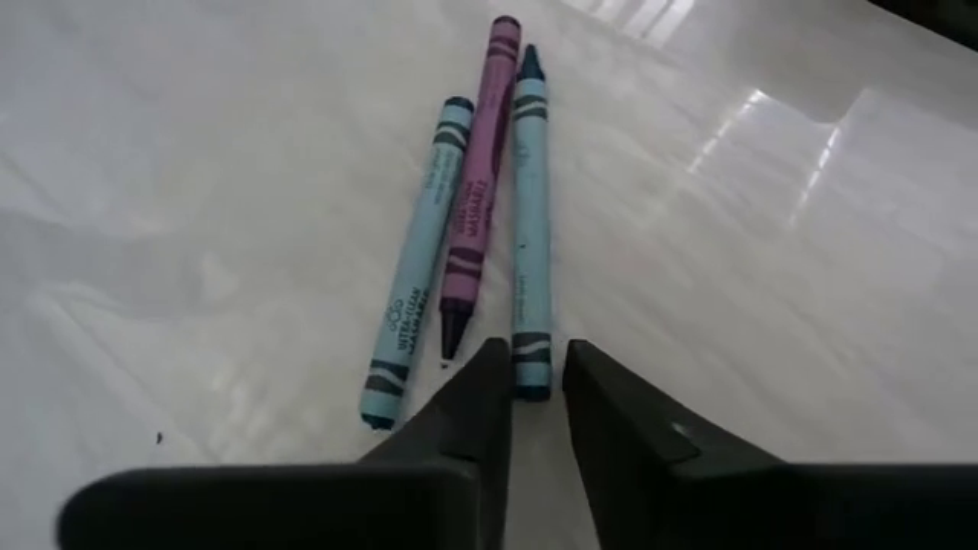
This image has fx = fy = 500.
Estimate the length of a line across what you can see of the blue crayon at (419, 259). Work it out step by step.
True size ≈ 8.2 cm
Opposite edges: (374, 426), (464, 99)
Apparent size = sqrt((464 - 374)^2 + (426 - 99)^2) = 339 px
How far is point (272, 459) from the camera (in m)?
0.109
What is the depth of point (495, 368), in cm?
9.0
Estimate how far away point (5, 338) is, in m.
0.122
